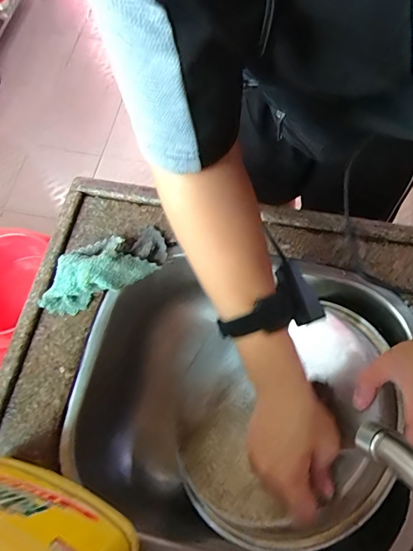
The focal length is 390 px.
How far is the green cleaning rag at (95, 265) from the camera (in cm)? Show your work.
Opposite edges: (38, 303), (164, 235)
True span ≈ 17.7 cm
Apparent span = √((164 - 38)² + (303 - 235)²) = 143 px
Distance from the camera = focal length × true span / apparent span = 390 × 17.7 / 143 = 48.3 cm
